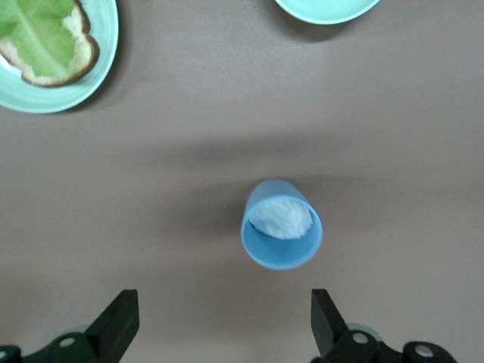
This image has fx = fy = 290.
### With the camera's leftward direction counted as positive, is the sideways correction the gripper needs to line up with the blue cup at (276, 253) negative or positive?
1) positive
2) negative
2

### To slide the green plate at (20, 96) toward the centre of the photo, which side of it should you push on, right or left?
1) right
2) left
2

### Which image direction, right or left, takes a centred tool toward the green plate at (20, 96)?
1) right
2) left
2

